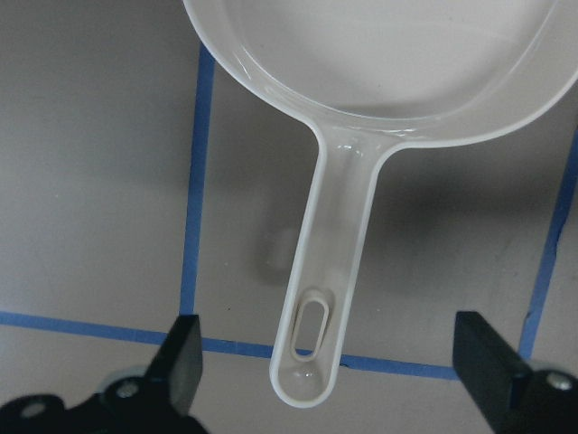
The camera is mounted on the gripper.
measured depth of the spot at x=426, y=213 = 28 centimetres
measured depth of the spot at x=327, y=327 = 21 centimetres
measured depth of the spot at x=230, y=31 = 24 centimetres
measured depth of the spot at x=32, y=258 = 28 centimetres
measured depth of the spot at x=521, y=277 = 28 centimetres
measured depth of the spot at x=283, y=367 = 20 centimetres
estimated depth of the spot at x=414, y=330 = 29 centimetres
